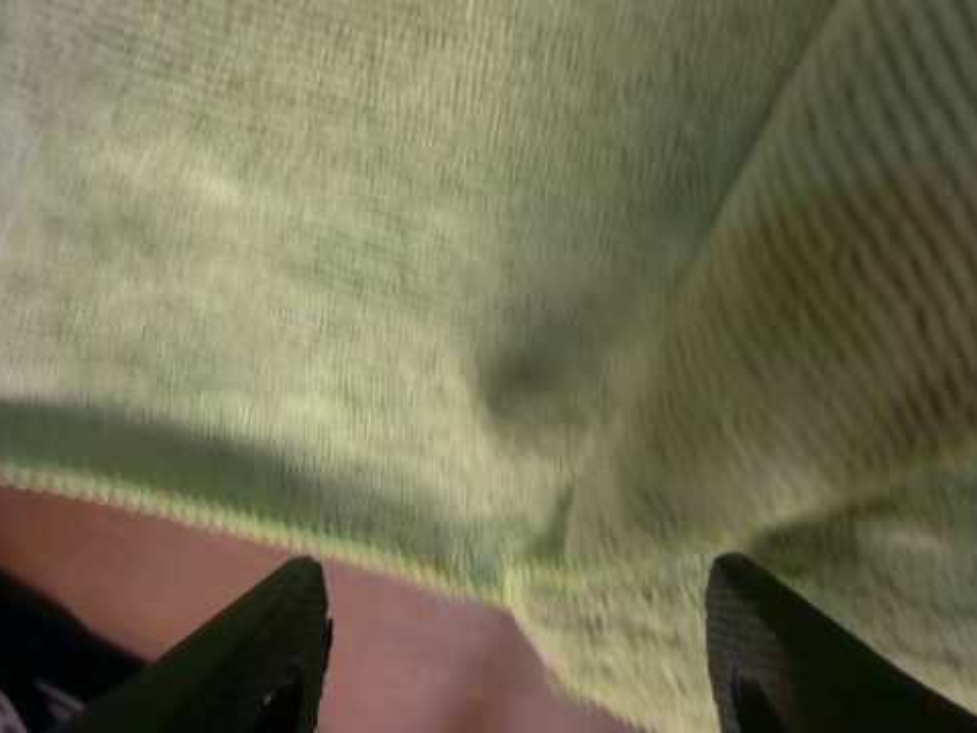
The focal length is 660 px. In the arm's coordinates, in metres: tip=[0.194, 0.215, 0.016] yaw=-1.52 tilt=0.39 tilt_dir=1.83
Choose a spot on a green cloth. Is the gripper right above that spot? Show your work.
Green cloth: pixel (522, 302)
Spot straight below the gripper: (564, 496)
Offset right in the picture ≈ -0.008 m
Offset up in the picture ≈ 0.034 m
Picture right, in the arm's axes = (cos(yaw), sin(yaw)) = (cos(-1.52), sin(-1.52)) = (0.051, -0.999)
Picture up, in the arm's axes = (-sin(yaw), cos(yaw)) = (0.999, 0.051)
Move = offset right × picture right + offset up × picture up = -0.008 × (0.051, -0.999) + 0.034 × (0.999, 0.051) = (0.034, 0.010) m
New position = tip + move = (0.194, 0.215) + (0.034, 0.010) = (0.228, 0.225) m
Distance to move = √(0.034² + 0.010²) = 0.035 m
Lined up (within 0.02 m)? 0.035 ≥ 0.02, so no
